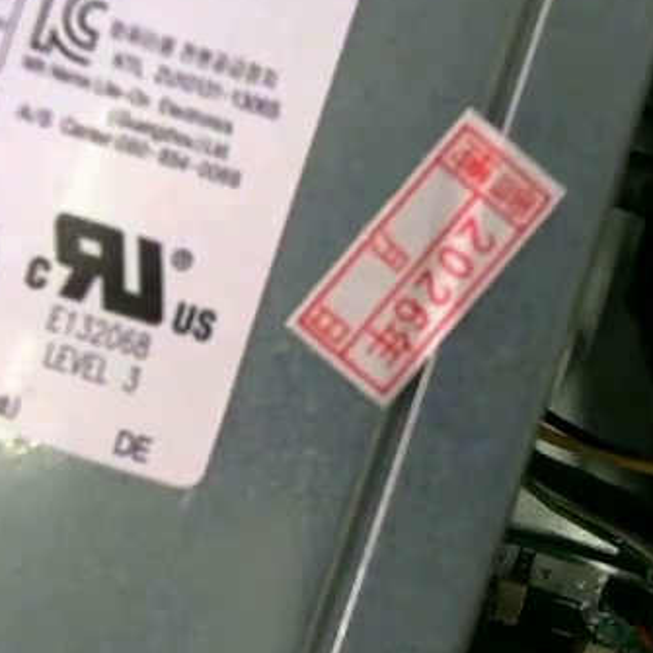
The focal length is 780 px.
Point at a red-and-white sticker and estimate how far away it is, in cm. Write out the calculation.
Position in the image: (425, 285)
Opposite edges: (335, 365), (517, 150)
Span in pixels = √((517 − 335)² + (365 − 150)²) = 282 px
Physical span ≈ 1.5 cm
Depth = focal length × physical span / span in pixels = 780 × 1.5 / 282 = 4.1 cm
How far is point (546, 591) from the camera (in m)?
0.180
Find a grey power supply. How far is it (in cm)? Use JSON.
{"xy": [67, 613], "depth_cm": 4.0}
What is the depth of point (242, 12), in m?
0.041
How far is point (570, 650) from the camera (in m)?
0.167
